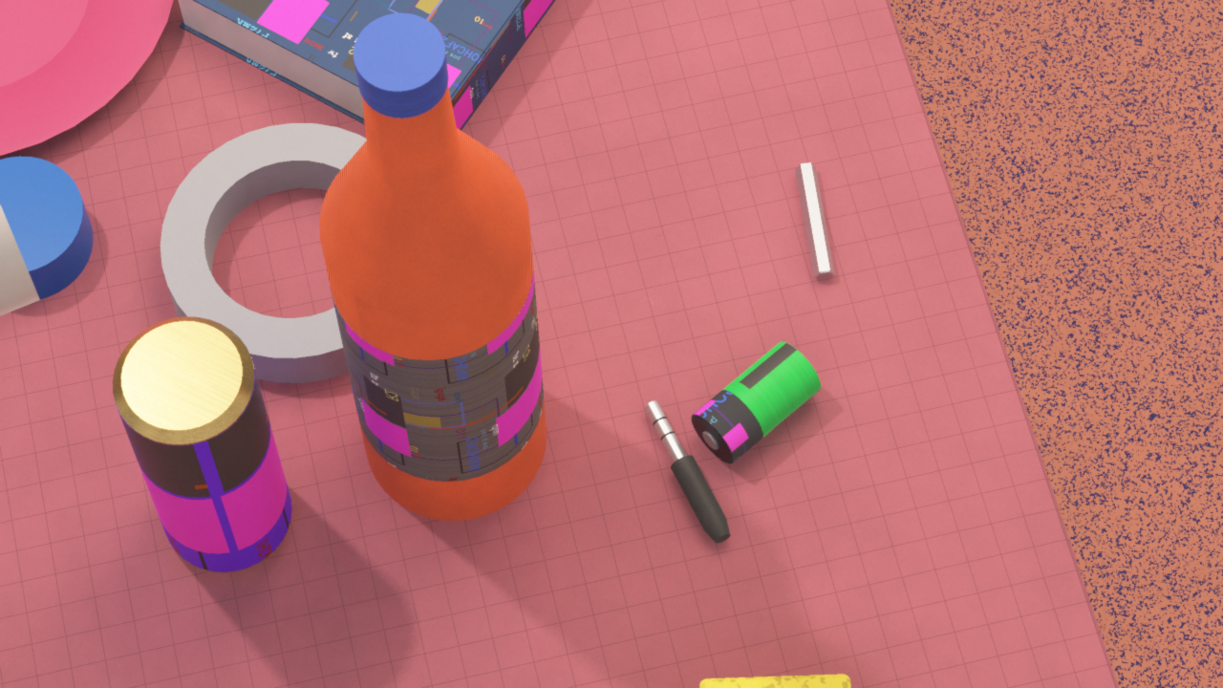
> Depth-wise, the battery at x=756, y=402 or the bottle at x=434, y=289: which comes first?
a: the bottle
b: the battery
a
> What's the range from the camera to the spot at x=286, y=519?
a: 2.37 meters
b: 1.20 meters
b
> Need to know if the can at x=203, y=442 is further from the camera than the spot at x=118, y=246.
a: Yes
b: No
b
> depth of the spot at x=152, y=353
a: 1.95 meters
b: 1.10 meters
b
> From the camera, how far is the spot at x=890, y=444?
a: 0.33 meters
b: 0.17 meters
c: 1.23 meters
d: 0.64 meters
c
